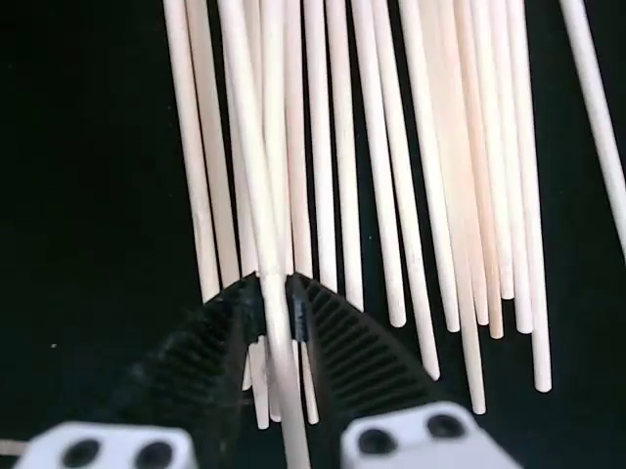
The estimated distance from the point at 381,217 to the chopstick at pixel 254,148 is 5.3 centimeters.
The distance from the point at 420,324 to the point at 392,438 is 8.8 centimeters.
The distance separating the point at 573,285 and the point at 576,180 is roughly 4.0 centimeters.
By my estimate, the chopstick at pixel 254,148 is 11.7 centimeters from the camera.
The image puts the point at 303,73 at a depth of 13.8 centimeters.
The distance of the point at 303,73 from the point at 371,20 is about 2.6 centimeters.
